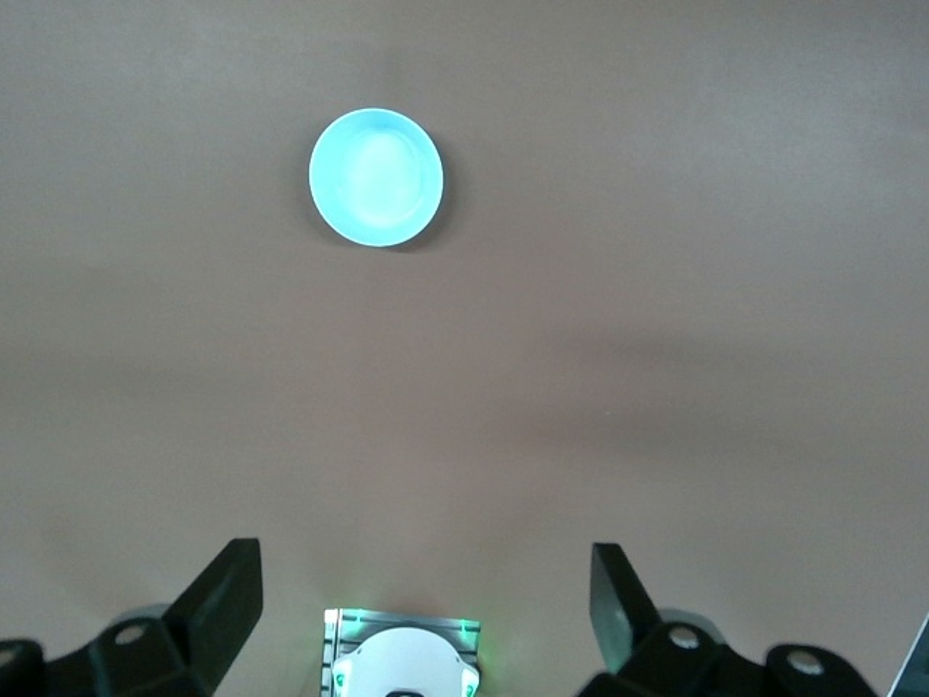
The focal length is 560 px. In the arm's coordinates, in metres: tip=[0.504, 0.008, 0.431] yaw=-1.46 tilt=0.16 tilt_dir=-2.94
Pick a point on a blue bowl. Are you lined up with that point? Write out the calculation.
Blue bowl: pixel (375, 166)
Where the gripper would land: (446, 294)
Error right in the image ≈ -0.065 m
Error up in the image ≈ 0.126 m
Image right, in the arm's axes = (cos(yaw), sin(yaw)) = (cos(-1.46), sin(-1.46)) = (0.111, -0.994)
Image up, in the arm's axes = (-sin(yaw), cos(yaw)) = (0.994, 0.111)
Move = error right × image right + error up × image up = -0.065 × (0.111, -0.994) + 0.126 × (0.994, 0.111) = (0.118, 0.079) m
Goal = tip + move = (0.504, 0.008) + (0.118, 0.079) = (0.622, 0.087) m
Distance to move = √(0.118² + 0.079²) = 0.142 m
Lined up (within 0.02 m)? 0.142 ≥ 0.02, so no
